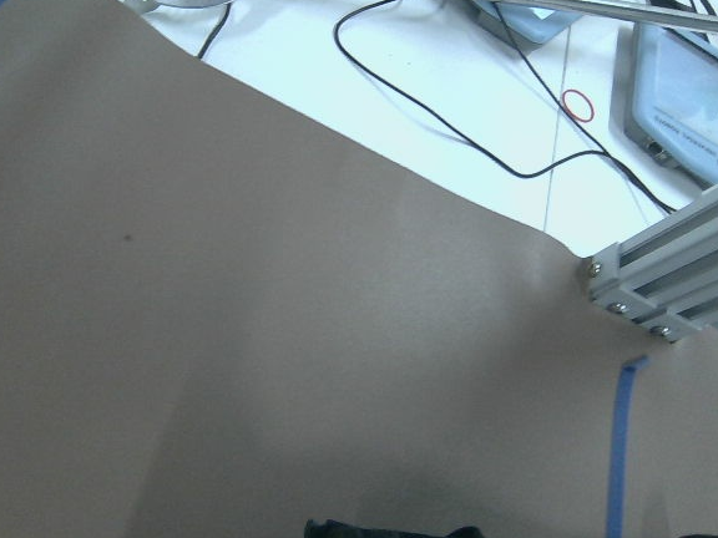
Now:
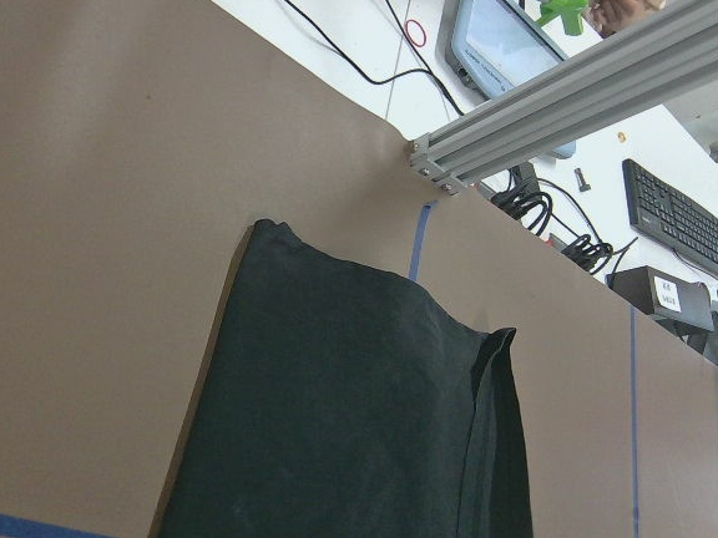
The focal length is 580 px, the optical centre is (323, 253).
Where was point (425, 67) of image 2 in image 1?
[597, 148]
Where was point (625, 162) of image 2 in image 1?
out of view
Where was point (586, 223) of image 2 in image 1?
out of view
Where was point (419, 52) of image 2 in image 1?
[586, 129]
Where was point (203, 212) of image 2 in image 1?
[206, 424]
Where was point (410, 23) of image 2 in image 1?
[569, 93]
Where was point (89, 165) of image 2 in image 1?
[1, 361]
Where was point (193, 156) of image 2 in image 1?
[197, 325]
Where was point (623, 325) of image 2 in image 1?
out of view
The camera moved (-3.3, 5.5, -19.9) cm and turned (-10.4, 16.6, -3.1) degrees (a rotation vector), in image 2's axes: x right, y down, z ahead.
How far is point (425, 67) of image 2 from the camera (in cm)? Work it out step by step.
Same point in image 1: (597, 148)
Lens distortion: small
With the camera's turn undone = (597, 148) rotated by (10.4, -16.6, 3.1) degrees = (427, 59)
Parallax in y = 59 − 67 = -8 px, too small to triangulate
Estimated depth ≈ 81.9 cm
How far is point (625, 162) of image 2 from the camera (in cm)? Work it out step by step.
Same point in image 1: out of view, so can't triangulate
Estimated depth ≈ 113.1 cm
